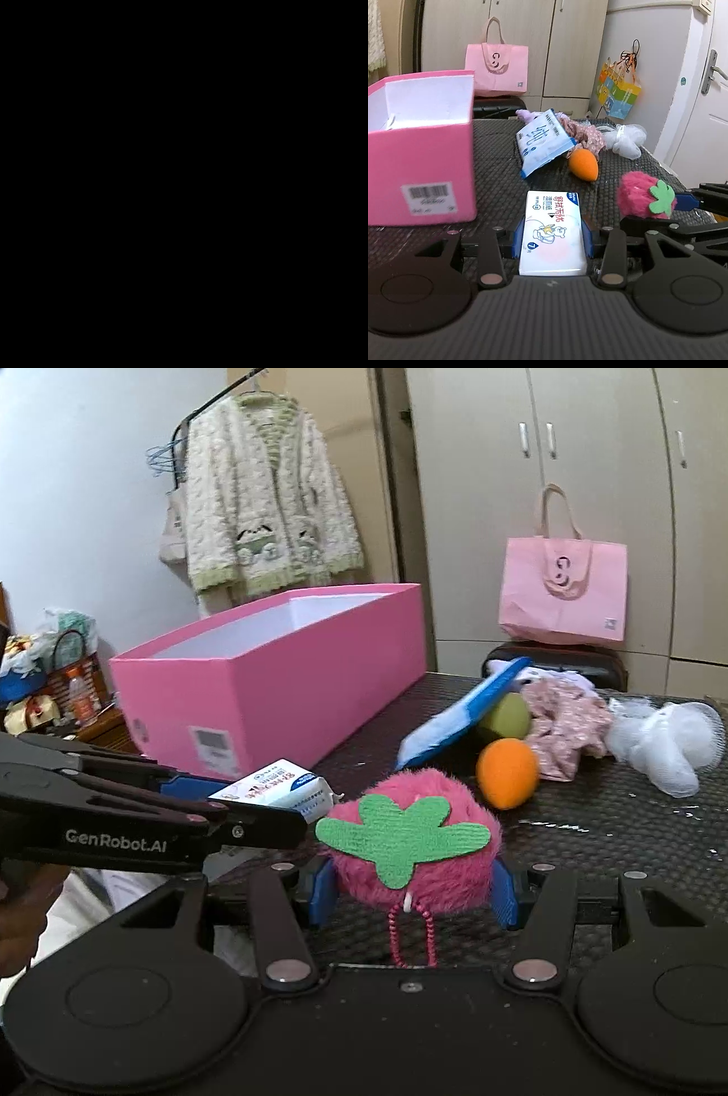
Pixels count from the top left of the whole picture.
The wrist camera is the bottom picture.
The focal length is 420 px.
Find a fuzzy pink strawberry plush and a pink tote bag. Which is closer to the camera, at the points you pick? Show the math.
Fuzzy pink strawberry plush: at (411, 844), depth: about 12.3 cm
Pink tote bag: at (561, 592), depth: about 90.9 cm
Comparison: 12.3 < 90.9
Closer to the camera: fuzzy pink strawberry plush
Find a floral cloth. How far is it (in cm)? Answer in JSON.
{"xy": [567, 714], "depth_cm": 28.0}
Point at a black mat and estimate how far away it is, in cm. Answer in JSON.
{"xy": [640, 816], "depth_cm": 23.6}
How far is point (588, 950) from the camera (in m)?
0.16
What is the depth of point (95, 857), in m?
0.10
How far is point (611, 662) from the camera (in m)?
0.90
